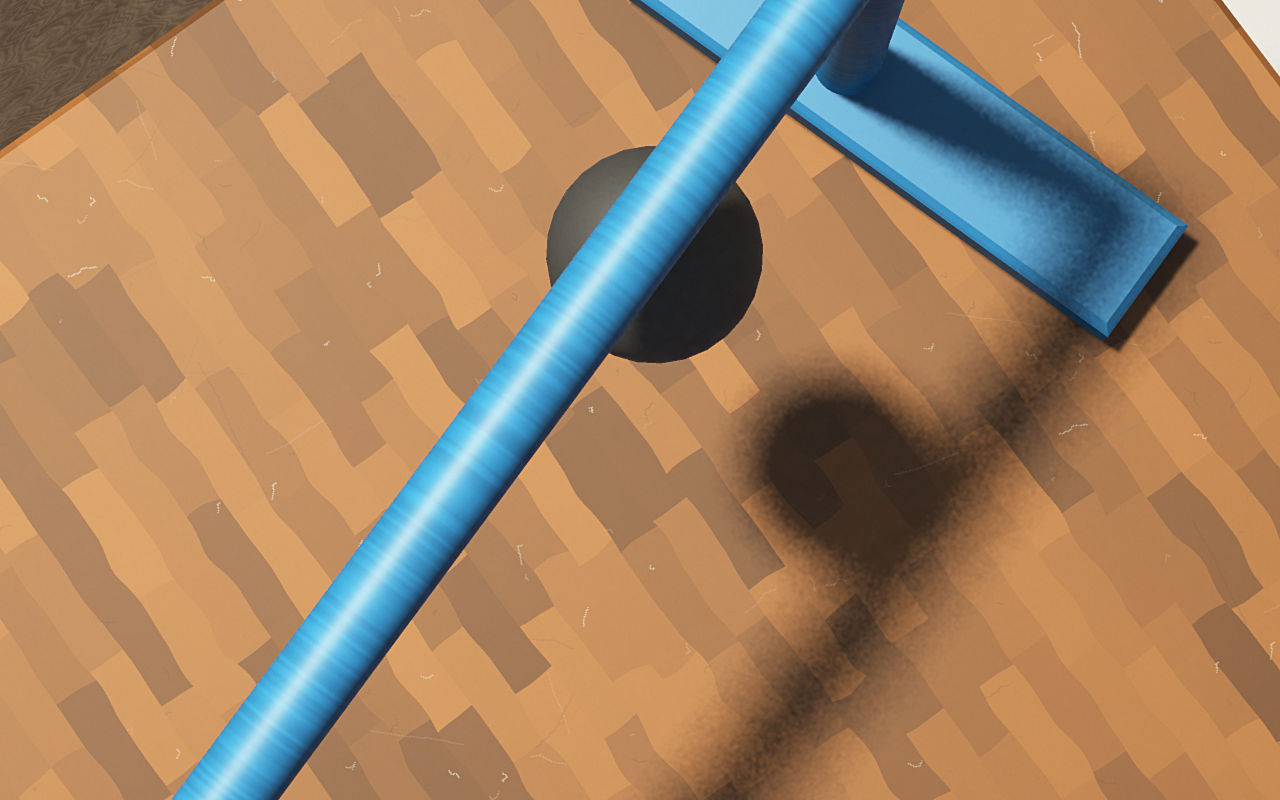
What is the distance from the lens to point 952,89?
0.74 metres

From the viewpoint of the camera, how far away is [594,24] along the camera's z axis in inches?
29.83

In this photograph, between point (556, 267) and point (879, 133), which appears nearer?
point (556, 267)

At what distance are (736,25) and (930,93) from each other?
4.4 cm

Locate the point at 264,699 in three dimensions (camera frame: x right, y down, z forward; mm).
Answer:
(-63, 50, 577)

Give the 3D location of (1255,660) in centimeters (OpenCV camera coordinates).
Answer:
(13.3, 5.6, 74.3)

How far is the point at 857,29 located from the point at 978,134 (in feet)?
0.24

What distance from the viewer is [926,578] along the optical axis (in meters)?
0.74

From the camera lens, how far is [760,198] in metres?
0.75

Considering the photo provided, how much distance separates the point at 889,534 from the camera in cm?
74.6

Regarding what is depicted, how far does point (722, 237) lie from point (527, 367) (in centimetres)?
5.5

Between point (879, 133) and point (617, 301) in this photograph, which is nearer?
point (617, 301)

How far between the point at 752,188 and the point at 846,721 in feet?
0.39

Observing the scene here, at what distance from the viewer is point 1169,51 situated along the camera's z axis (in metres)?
0.76

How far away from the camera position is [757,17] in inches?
23.25

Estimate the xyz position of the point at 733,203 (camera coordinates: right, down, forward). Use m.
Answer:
(0.017, -0.035, 0.622)

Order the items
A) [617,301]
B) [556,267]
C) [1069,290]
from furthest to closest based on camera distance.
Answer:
[1069,290]
[556,267]
[617,301]

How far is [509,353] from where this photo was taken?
58.4 cm

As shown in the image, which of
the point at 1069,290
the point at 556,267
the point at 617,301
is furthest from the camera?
the point at 1069,290

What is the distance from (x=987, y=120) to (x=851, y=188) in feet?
0.11

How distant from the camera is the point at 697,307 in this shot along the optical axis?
2.027 feet

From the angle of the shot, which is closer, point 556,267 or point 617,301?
point 617,301

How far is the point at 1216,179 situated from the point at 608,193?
189mm
